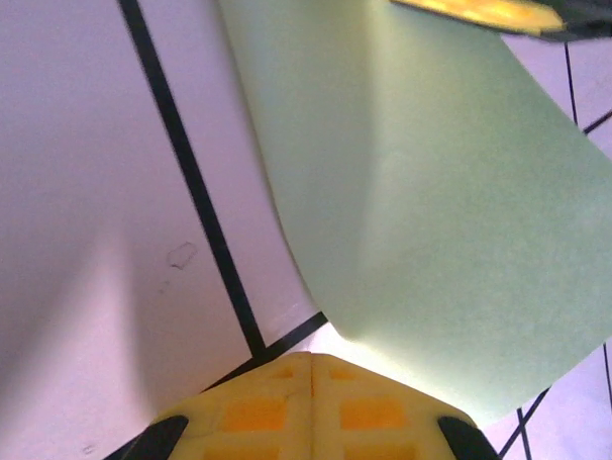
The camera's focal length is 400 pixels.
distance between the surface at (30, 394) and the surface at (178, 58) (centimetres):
7
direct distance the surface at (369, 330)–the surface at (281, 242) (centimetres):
4
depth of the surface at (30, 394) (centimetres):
7
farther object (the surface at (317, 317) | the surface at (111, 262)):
surface at (317, 317)
